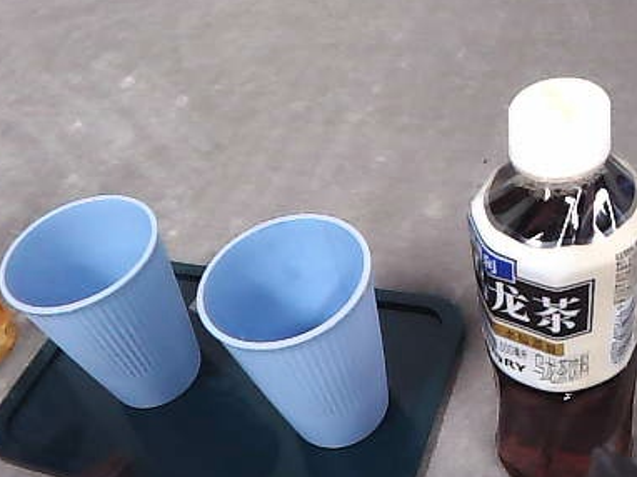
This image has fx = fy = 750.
1. Suppose the blue cup @ (x=87, y=271) and the white cap @ (x=561, y=114) swapped positions. From the camera's view, which side of the white cap @ (x=561, y=114) would the blue cup @ (x=87, y=271) sit on, left or right?
right
2. Which horizontal direction in the camera image points from the blue cup @ (x=87, y=271) toward the white cap @ (x=561, y=114): left or right?
right
